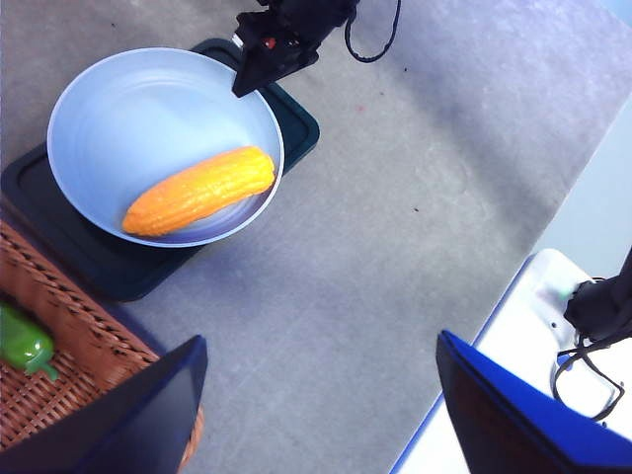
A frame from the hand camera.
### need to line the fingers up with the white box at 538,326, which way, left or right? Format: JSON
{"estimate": "right"}

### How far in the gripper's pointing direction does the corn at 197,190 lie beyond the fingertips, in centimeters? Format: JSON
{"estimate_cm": 28.0}

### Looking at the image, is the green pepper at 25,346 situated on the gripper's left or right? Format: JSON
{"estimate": "left"}

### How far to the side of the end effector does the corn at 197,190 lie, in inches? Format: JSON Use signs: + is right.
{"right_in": -4.4}

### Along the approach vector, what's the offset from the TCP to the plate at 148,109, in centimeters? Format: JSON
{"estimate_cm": 36.1}

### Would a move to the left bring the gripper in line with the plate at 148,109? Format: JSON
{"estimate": true}

